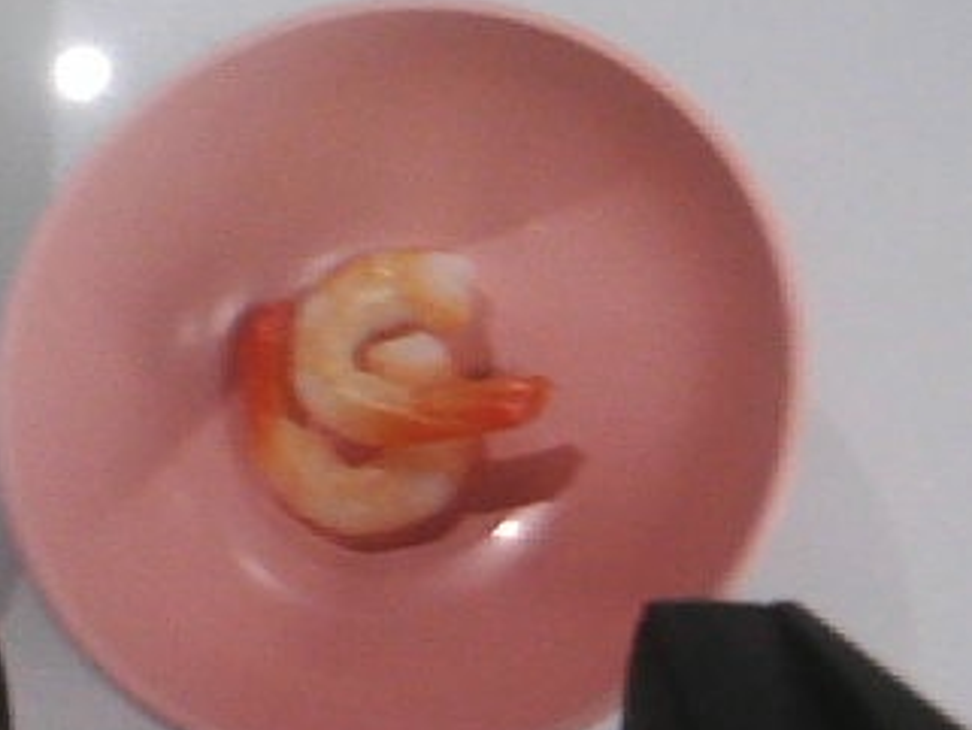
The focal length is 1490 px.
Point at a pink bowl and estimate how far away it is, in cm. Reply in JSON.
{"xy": [137, 386], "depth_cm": 27.9}
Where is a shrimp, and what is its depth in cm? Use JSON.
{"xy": [376, 392], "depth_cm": 28.4}
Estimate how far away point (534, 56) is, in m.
0.264
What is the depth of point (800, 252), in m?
0.304
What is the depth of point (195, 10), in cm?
34.1
